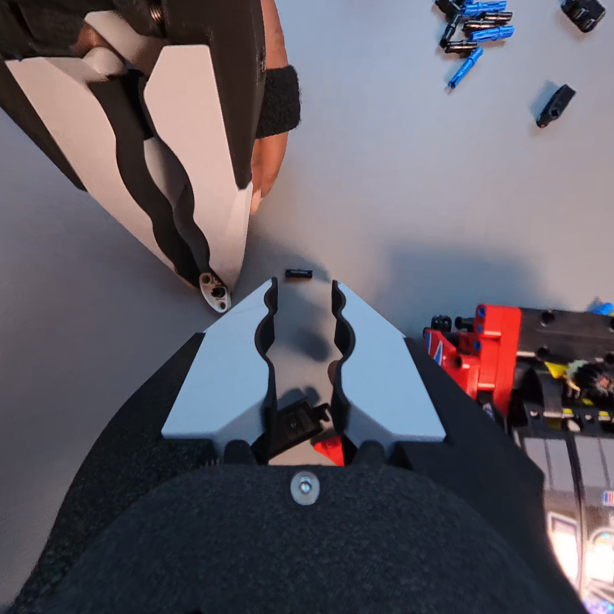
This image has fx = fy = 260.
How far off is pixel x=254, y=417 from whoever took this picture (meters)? 0.068 m
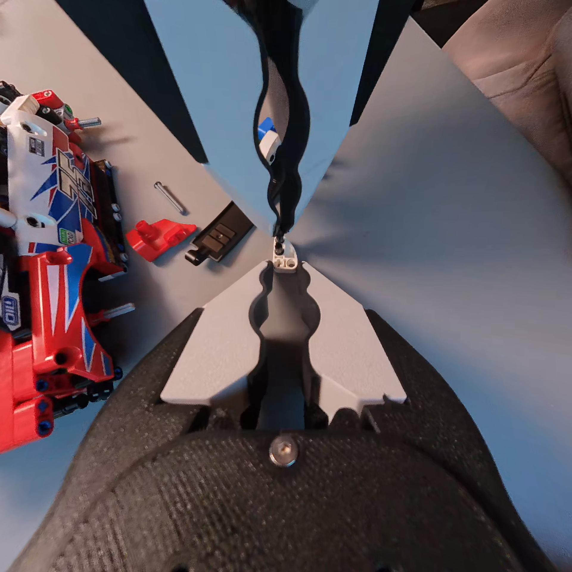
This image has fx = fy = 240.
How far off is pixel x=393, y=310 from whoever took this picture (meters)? 0.148 m
